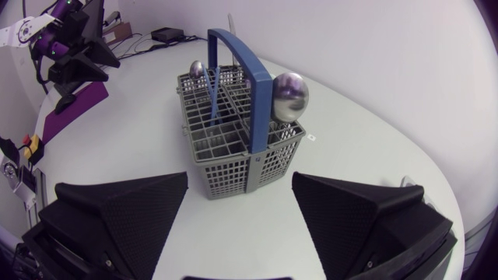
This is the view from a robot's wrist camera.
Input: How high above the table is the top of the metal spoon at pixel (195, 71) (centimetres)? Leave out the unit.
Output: 14.4
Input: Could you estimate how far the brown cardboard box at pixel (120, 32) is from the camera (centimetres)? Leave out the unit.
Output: 148.5
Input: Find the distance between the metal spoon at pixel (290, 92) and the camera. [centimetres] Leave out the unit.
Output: 16.8
